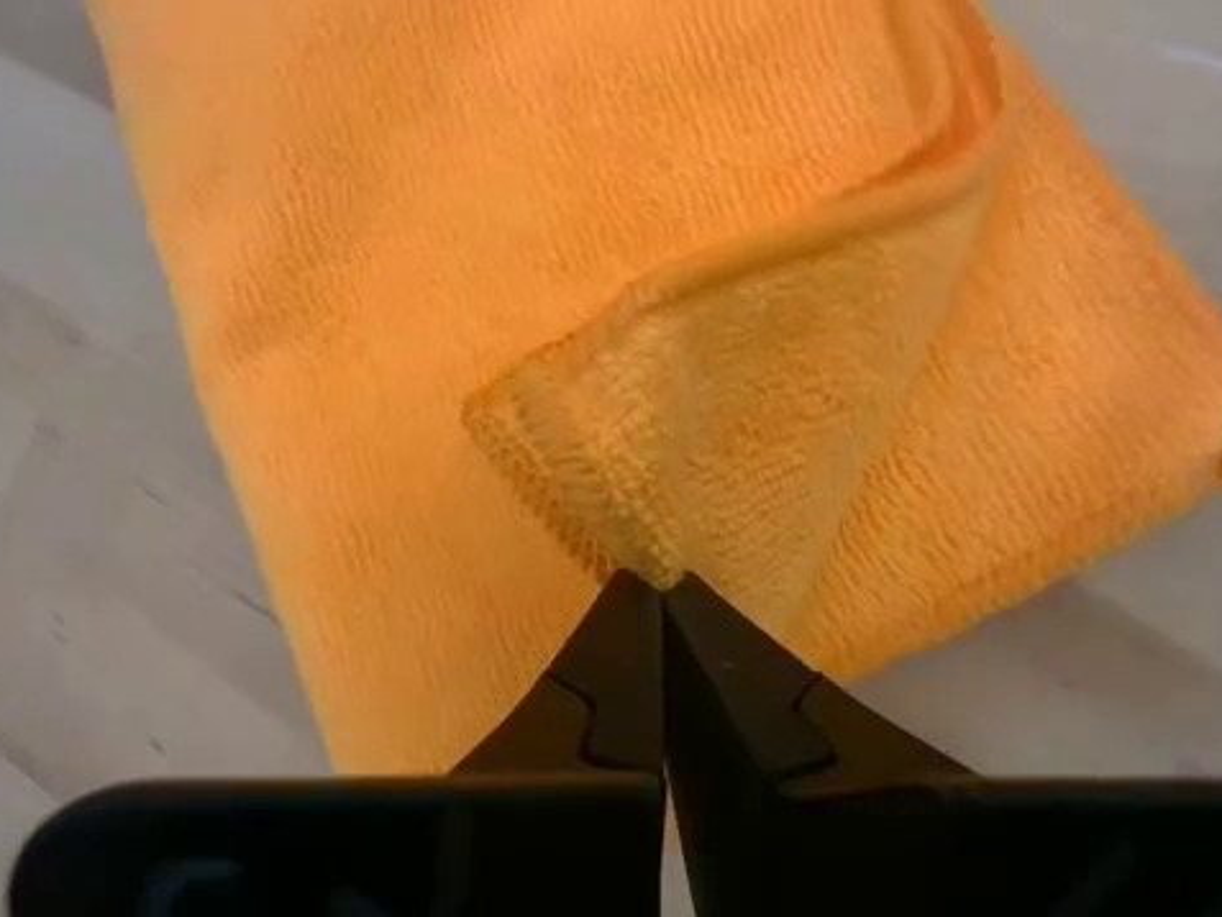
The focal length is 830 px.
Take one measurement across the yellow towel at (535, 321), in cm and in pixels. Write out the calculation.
Actual size ≈ 15.8 cm
Edges: (202, 396), (1117, 190)
Apparent size = √((1117 − 202)² + (396 − 190)²) = 938 px
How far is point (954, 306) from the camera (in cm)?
12.5
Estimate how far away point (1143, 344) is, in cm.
12.0
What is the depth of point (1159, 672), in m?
0.121
